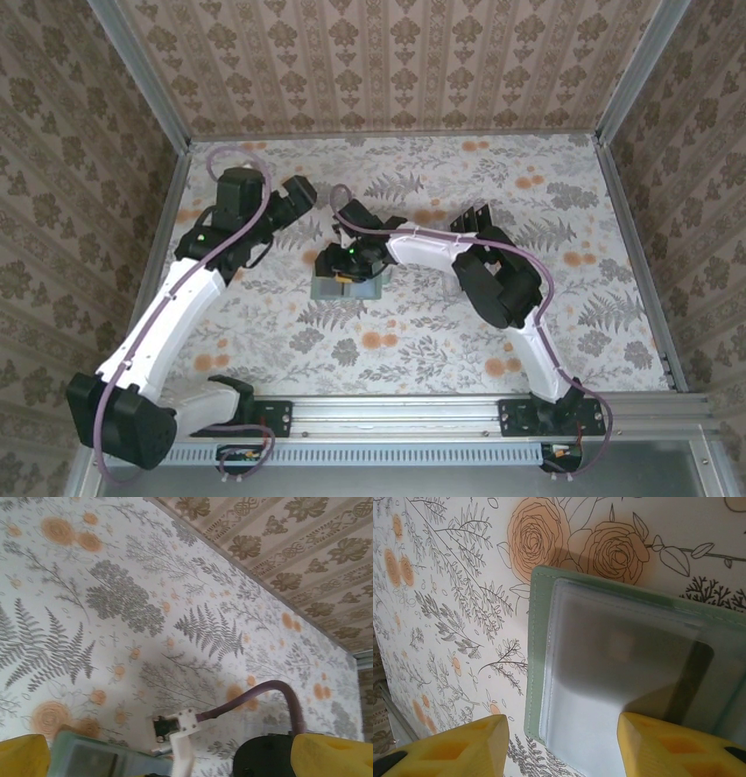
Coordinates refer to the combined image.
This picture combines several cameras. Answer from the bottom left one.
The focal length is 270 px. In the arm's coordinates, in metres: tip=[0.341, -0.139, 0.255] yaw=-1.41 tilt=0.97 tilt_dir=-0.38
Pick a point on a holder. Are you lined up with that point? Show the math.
Holder: at (91, 759)
Going straight down, the gripper lands at: (44, 741)
Offset right in the image ≈ 0.052 m
Offset up in the image ≈ -0.020 m
Image right, in the arm's axes = (cos(yaw), sin(yaw)) = (cos(-1.41), sin(-1.41)) = (0.160, -0.987)
Image up, in the arm's axes = (-sin(yaw), cos(yaw)) = (0.987, 0.160)
Move = offset right × image right + offset up × image up = 0.052 × (0.160, -0.987) + (-0.020) × (0.987, 0.160) = (-0.011, -0.055) m
New position = tip + move = (0.341, -0.139) + (-0.011, -0.055) = (0.330, -0.194) m
Distance to move = √((-0.011)² + (-0.055)²) = 0.056 m
Lined up (within 0.02 m)? 0.056 ≥ 0.02, so no
